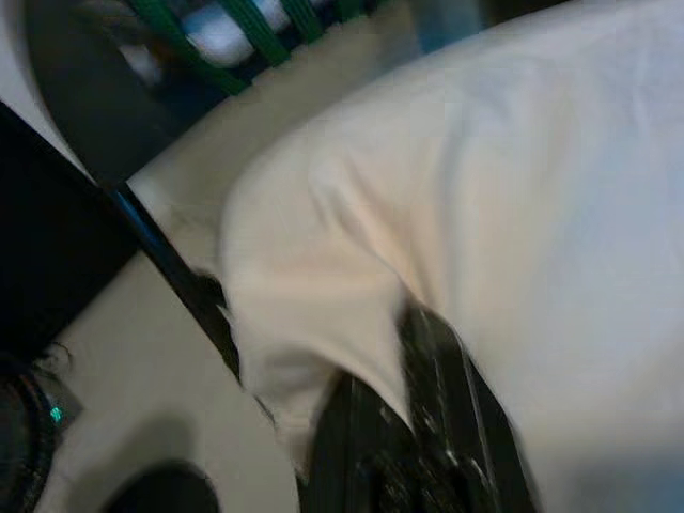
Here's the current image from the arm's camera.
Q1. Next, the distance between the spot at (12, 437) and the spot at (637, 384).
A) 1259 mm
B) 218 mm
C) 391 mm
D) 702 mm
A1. D) 702 mm

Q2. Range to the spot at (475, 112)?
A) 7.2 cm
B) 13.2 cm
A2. B) 13.2 cm

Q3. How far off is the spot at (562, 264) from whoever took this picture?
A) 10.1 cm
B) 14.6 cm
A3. A) 10.1 cm

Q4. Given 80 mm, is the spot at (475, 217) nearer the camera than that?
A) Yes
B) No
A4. B) No

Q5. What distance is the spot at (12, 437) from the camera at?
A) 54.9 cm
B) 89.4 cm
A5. A) 54.9 cm

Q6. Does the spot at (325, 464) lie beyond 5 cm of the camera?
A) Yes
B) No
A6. A) Yes

